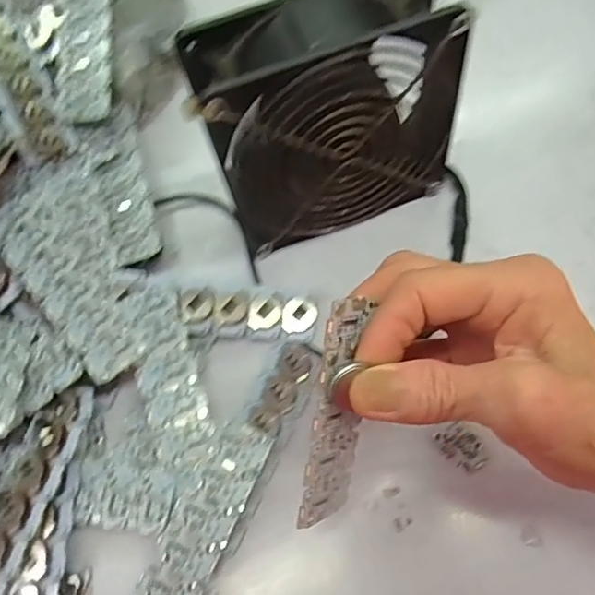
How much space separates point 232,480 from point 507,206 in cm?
21.8

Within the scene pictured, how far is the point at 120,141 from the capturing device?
1.110 ft

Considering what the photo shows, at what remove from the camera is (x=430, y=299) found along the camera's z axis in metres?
0.19

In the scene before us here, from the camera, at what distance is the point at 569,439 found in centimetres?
16.5

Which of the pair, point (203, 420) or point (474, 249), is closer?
point (203, 420)

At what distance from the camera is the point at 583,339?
0.585ft

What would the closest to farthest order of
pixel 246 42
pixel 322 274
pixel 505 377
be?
pixel 505 377 → pixel 246 42 → pixel 322 274

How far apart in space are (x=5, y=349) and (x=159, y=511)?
0.368 feet

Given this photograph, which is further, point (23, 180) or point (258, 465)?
point (23, 180)

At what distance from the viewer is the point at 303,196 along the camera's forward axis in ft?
0.94

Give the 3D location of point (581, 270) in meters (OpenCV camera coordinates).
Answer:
(0.156, -0.014, 0.295)

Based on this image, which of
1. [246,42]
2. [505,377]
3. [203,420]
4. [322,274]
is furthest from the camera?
[322,274]

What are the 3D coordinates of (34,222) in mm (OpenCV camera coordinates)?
(-135, -37, 300)

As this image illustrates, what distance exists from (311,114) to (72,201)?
144mm

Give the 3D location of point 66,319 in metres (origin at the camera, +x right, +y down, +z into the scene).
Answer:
(-0.114, 0.012, 0.285)

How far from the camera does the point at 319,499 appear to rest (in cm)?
20.5

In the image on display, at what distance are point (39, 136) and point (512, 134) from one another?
27.3cm

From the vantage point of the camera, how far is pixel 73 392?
0.28 metres

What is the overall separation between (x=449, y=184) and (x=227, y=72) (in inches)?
5.73

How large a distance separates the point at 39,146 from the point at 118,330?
0.12m

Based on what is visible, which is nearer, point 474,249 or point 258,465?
point 258,465

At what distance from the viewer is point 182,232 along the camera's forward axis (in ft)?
1.12

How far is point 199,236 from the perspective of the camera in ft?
1.12
